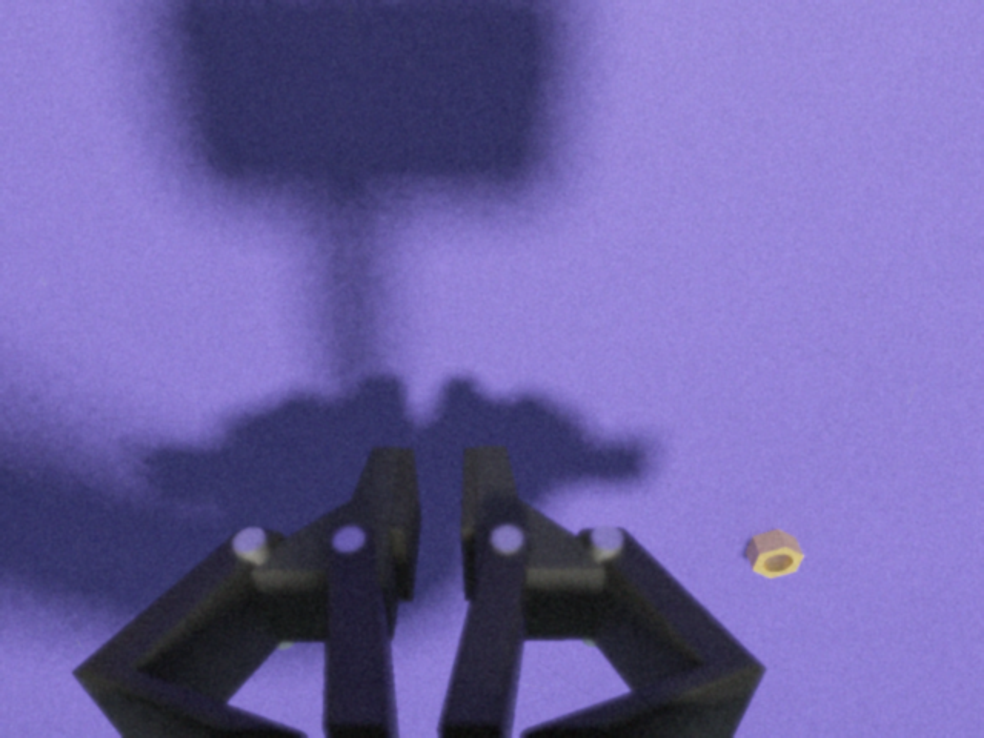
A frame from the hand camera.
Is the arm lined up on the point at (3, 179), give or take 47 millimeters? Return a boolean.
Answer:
False
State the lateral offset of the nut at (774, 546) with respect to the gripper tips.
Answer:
About 90 millimeters right, I think.
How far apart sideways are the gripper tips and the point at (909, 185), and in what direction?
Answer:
91 millimeters right, approximately.
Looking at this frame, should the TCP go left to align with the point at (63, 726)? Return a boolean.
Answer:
True
